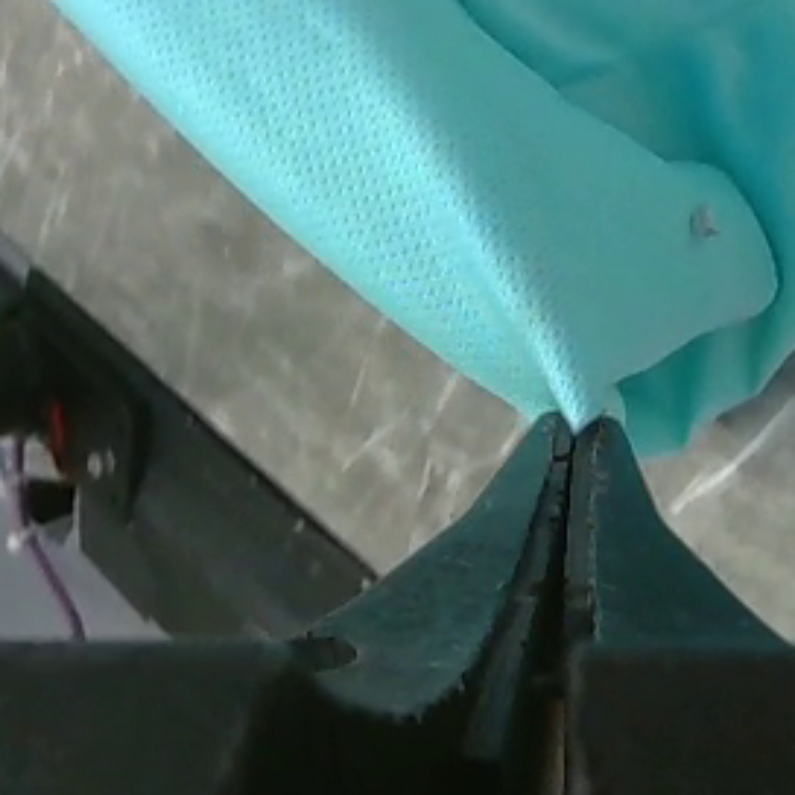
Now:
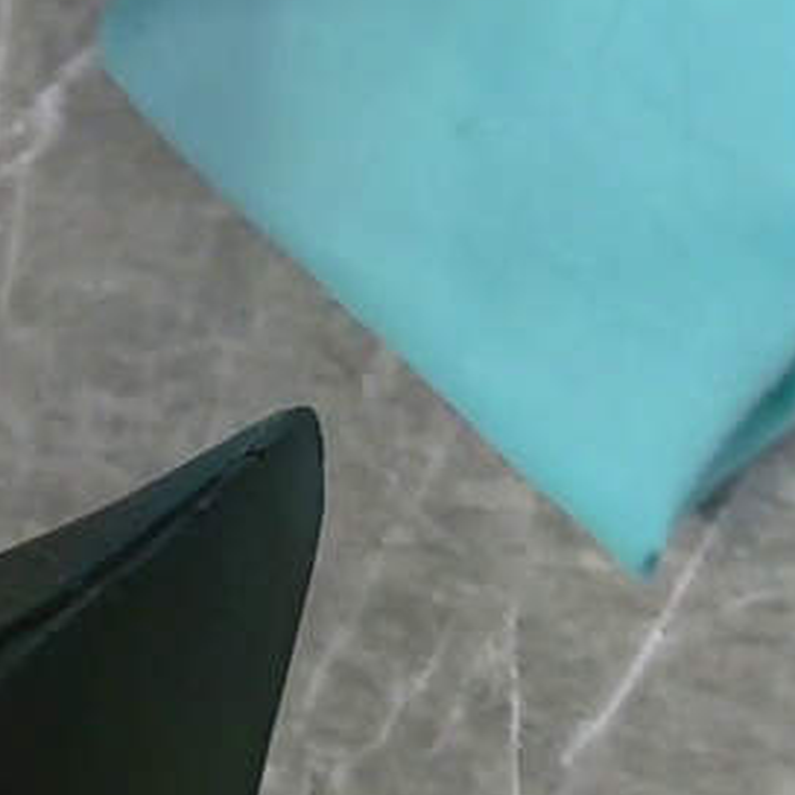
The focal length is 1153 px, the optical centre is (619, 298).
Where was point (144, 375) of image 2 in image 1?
hidden
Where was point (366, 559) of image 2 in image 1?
hidden
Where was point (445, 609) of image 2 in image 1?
hidden
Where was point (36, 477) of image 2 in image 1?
hidden
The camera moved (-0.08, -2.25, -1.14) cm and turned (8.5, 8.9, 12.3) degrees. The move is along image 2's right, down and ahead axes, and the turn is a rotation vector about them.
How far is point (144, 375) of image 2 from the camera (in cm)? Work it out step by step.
In image 1: hidden, so can't triangulate
Depth by eye ~ 37.6 cm
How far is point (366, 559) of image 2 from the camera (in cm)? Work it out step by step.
In image 1: hidden, so can't triangulate
Depth by eye ~ 34.5 cm
